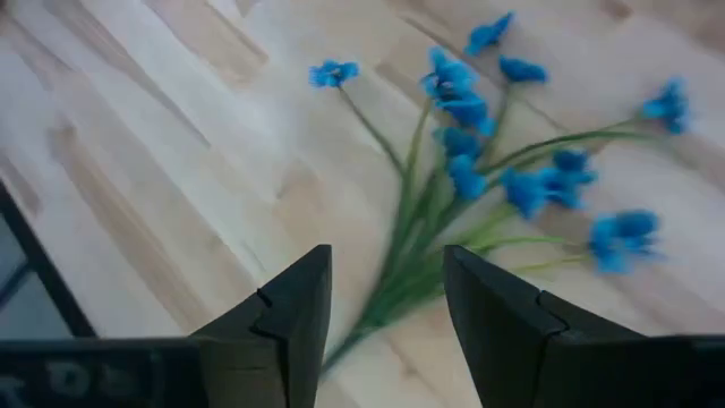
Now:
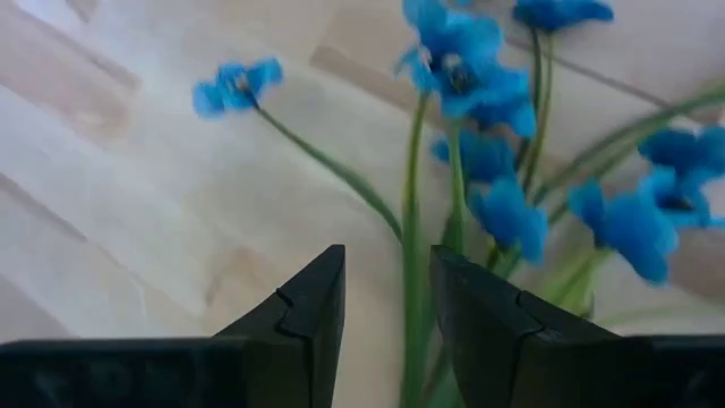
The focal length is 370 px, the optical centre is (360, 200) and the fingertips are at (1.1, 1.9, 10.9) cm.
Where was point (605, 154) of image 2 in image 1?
[526, 155]
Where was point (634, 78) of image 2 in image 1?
[556, 116]
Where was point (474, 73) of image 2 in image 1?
[458, 93]
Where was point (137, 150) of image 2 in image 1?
[257, 99]
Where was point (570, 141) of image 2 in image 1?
[511, 144]
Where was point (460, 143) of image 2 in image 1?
[447, 132]
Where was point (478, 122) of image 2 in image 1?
[459, 122]
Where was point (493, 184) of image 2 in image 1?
[458, 157]
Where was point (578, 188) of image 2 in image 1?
[508, 171]
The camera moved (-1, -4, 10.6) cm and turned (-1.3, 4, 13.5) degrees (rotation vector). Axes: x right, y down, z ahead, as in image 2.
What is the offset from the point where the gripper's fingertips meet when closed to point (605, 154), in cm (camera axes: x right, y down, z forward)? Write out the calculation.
In image 1: (526, 155)
Lens distortion: small
With the camera's turn undone = (526, 155) rotated by (1.3, -4, -13.5) degrees = (481, 114)
Shift in x = 481 - 605 = -124 px
Pixels from centre = 481 - 360 = 121 px
Depth = (focal length · move right - pixels from centre · move ahead) / shift = (370 · (-1) - 121 · 10.6) / (-124) = (-370 - 1282.6) / (-124) = -1652.6 / (-124) = 13.3 cm
Right of the camera = (x - centre x) · depth / focal length = (605 - 360) · 13.3 / 370 = 8.8 cm
Down from the camera = (y - centre y) · depth / focal length = (154 - 200) · 13.3 / 370 = -1.7 cm
From the fingertips = (right, down, depth) - fingertips = (8.8, -1.7, 13.3) - (1.1, 1.9, 10.9) = (7.7, -3.6, 2.4) cm
Would closing now pinch that exact spot? no
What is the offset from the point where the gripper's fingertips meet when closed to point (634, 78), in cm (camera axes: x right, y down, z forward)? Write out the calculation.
In image 1: (556, 116)
Lens distortion: small
With the camera's turn undone = (556, 116) rotated by (1.3, -4, -13.5) degrees = (500, 71)
Shift in x = 500 - 634 = -134 px
Pixels from centre = 500 - 360 = 140 px
Depth = (focal length · move right - pixels from centre · move ahead) / shift = (370 · (-1) - 140 · 10.6) / (-134) = (-370 - 1484) / (-134) = -1854 / (-134) = 13.8 cm
Right of the camera ≈ 10.4 cm
Down from the camera ≈ -4.6 cm
From the fingertips = (right, down, depth) - fingertips = (10.4, -4.6, 13.8) - (1.1, 1.9, 10.9) = (9.3, -6.5, 2.9) cm
Would closing now pinch that exact spot? no
